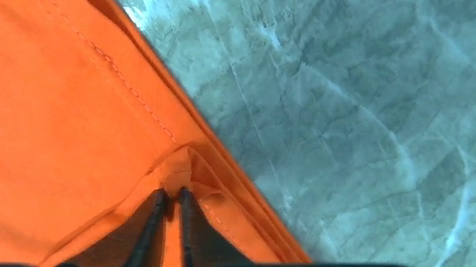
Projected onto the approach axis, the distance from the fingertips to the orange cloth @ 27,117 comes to 2.7 centimetres.
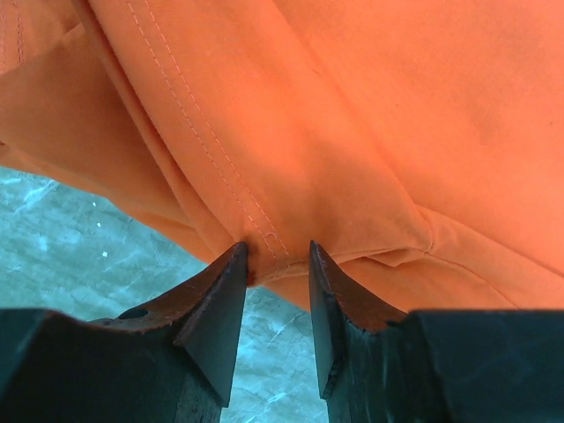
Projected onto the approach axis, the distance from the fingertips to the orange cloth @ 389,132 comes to 4.3 centimetres.
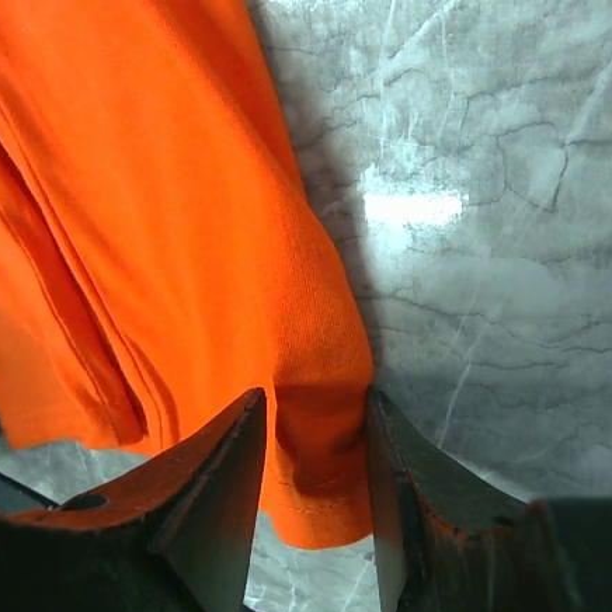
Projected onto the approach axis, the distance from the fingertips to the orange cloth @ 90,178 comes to 5.9 centimetres.
